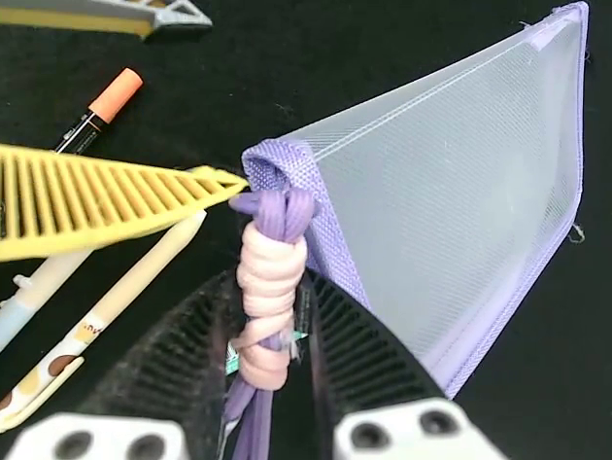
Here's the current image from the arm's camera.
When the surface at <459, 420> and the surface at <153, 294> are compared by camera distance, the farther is the surface at <153, 294>.
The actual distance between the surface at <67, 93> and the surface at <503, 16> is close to 24.9 centimetres.
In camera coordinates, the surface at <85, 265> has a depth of 20.9 centimetres.
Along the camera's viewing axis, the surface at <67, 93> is 20.3 centimetres out.
